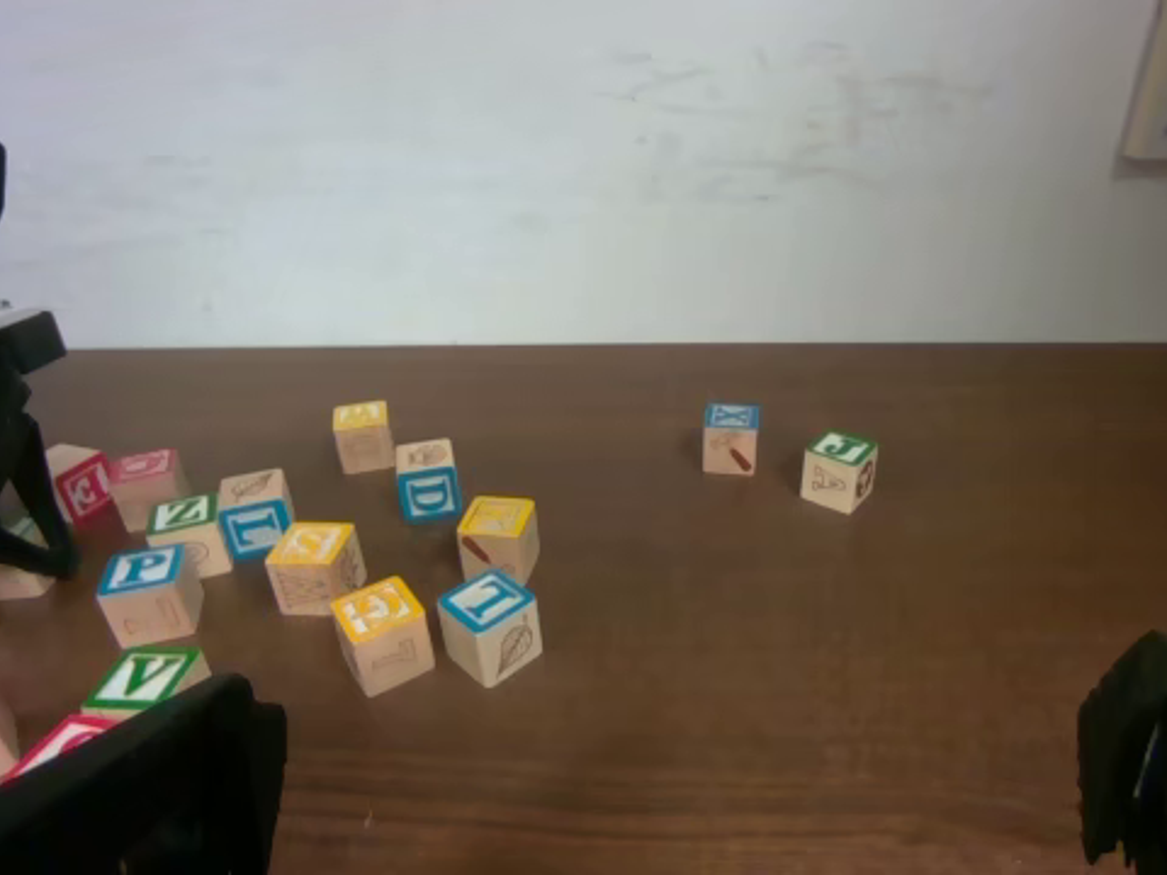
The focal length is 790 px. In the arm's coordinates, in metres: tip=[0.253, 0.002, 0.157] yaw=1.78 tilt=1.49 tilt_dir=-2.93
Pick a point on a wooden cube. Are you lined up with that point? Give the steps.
Wooden cube: at (492, 630)
Where the gripper would land if lowered vertically: below the picture
Offset right in the picture ≈ -0.065 m
Offset up in the picture ≈ 0.169 m
Picture right, in the arm's axes = (cos(yaw), sin(yaw)) = (cos(1.78), sin(1.78)) = (-0.208, 0.978)
Picture up, in the arm's axes = (-sin(yaw), cos(yaw)) = (-0.978, -0.208)
Move = offset right × picture right + offset up × picture up = -0.065 × (-0.208, 0.978) + 0.169 × (-0.978, -0.208) = (-0.152, -0.099) m
Target = tip + move = (0.253, 0.002) + (-0.152, -0.099) = (0.101, -0.097) m
Distance to move = √((-0.152)² + (-0.099)²) = 0.181 m
Lined up (within 0.02 m)? 0.181 ≥ 0.02, so no
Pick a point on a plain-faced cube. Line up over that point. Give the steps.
Plain-faced cube: at (151, 586)
Where the gripper would land if lowered vertically: below the picture
Offset right in the picture ≈ -0.217 m
Offset up in the picture ≈ 0.194 m
Picture right, in the arm's axes = (cos(yaw), sin(yaw)) = (cos(1.78), sin(1.78)) = (-0.208, 0.978)
Picture up, in the arm's axes = (-sin(yaw), cos(yaw)) = (-0.978, -0.208)
Move = offset right × picture right + offset up × picture up = -0.217 × (-0.208, 0.978) + 0.194 × (-0.978, -0.208) = (-0.145, -0.253) m
Target = tip + move = (0.253, 0.002) + (-0.145, -0.253) = (0.108, -0.251) m
Distance to move = √((-0.145)² + (-0.253)²) = 0.292 m
Lined up already (within 0.02 m)? 0.292 ≥ 0.02, so no
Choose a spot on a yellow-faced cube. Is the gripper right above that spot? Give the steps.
Yellow-faced cube: at (314, 560)
Where the gripper would land if lowered vertically: below the picture
Offset right in the picture ≈ -0.151 m
Offset up in the picture ≈ 0.211 m
Picture right, in the arm's axes = (cos(yaw), sin(yaw)) = (cos(1.78), sin(1.78)) = (-0.208, 0.978)
Picture up, in the arm's axes = (-sin(yaw), cos(yaw)) = (-0.978, -0.208)
Move = offset right × picture right + offset up × picture up = -0.151 × (-0.208, 0.978) + 0.211 × (-0.978, -0.208) = (-0.175, -0.192) m
Target = tip + move = (0.253, 0.002) + (-0.175, -0.192) = (0.078, -0.190) m
Distance to move = √((-0.175)² + (-0.192)²) = 0.260 m
Lined up (within 0.02 m)? 0.260 ≥ 0.02, so no
